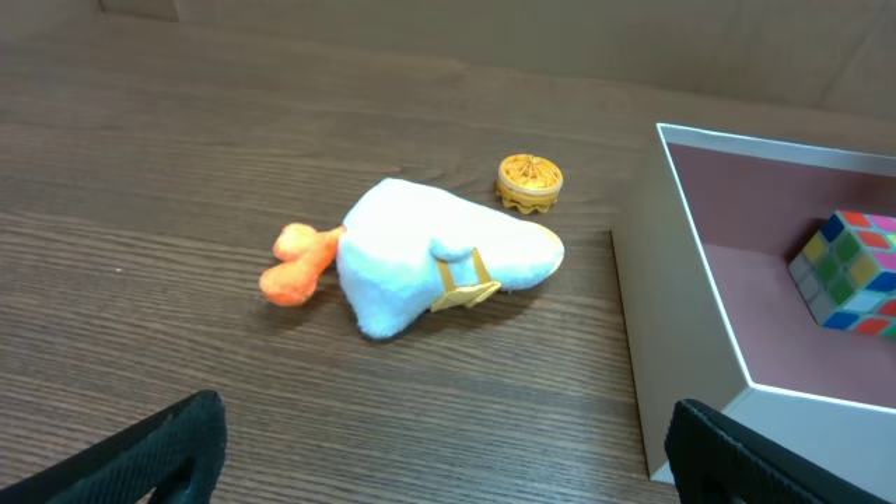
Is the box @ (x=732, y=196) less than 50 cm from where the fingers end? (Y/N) Y
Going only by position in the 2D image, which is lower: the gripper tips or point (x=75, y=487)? point (x=75, y=487)
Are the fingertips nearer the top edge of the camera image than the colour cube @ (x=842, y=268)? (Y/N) N
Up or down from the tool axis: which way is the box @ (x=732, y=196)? down
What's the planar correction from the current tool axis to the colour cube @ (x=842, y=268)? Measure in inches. right by 9.9, then down by 2.5
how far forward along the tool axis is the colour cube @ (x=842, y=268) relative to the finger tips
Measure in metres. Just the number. 0.185
